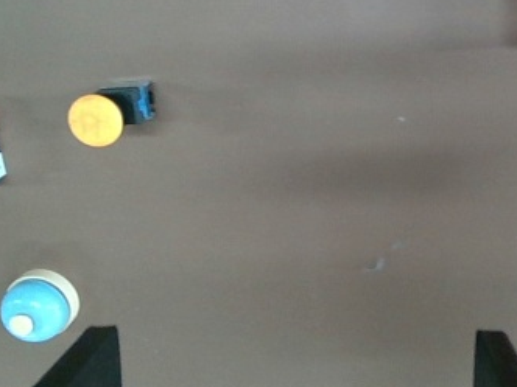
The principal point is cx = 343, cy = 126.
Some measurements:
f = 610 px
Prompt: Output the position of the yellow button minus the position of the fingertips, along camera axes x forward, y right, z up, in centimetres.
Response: (27.0, -16.8, 6.4)

